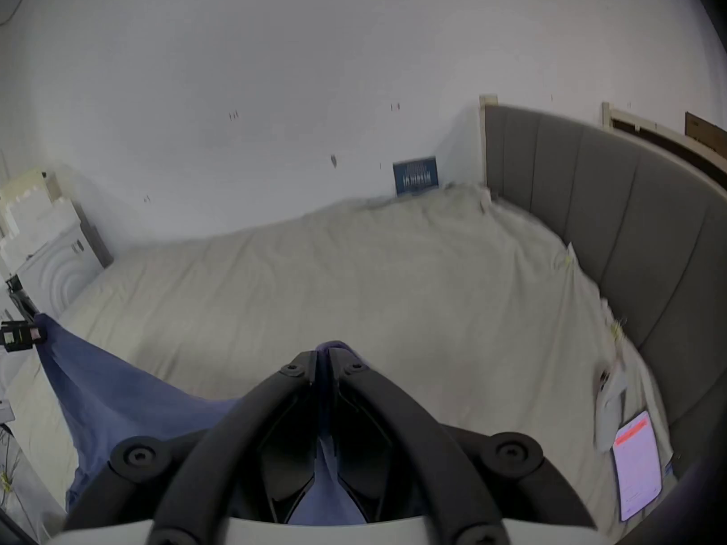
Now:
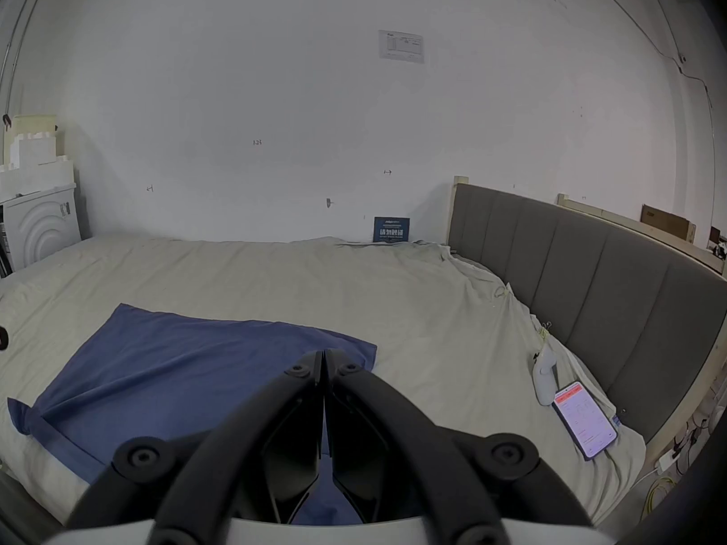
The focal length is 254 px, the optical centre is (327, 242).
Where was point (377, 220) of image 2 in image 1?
[397, 168]
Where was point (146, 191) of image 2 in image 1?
[145, 202]
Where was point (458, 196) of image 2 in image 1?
[489, 122]
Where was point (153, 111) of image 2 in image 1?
[122, 123]
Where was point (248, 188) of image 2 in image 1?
[241, 169]
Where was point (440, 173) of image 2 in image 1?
[461, 96]
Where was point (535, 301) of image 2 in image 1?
[607, 274]
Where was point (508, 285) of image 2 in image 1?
[570, 247]
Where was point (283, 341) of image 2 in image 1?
hidden
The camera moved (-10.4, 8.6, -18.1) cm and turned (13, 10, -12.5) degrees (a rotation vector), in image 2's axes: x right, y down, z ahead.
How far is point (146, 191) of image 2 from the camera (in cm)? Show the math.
Match in image 1: (145, 202)
Lens distortion: too large to triangulate
Depth ~ 117.0 cm
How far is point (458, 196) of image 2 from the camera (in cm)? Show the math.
Match in image 1: (489, 122)
Lens distortion: too large to triangulate
Depth ~ 103.1 cm
